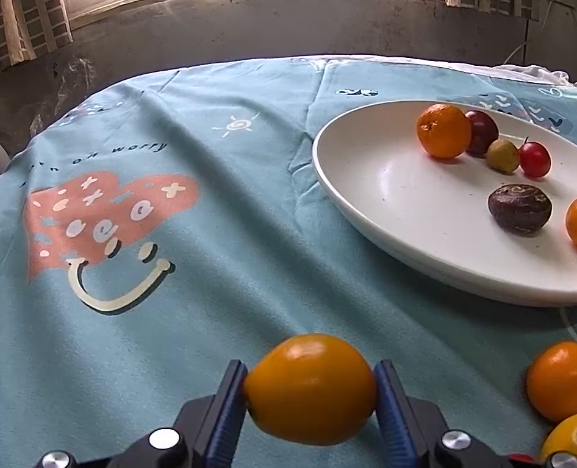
Depth check: is the round table at [5, 375] in front of the white plate at [369, 192] from the camera's point of view? Yes or no?
Yes

Looking at this photo, what's the depth of the orange fruit at [311, 389]?
It's about 97 mm away.

If you measured straight from the orange fruit at [311, 389] to the round table at [5, 375] with a ruler, what would you get?
Somewhere around 177 mm.

Say how far the surface at [554, 347] is from the surface at [534, 337].
Roughly 31 mm.

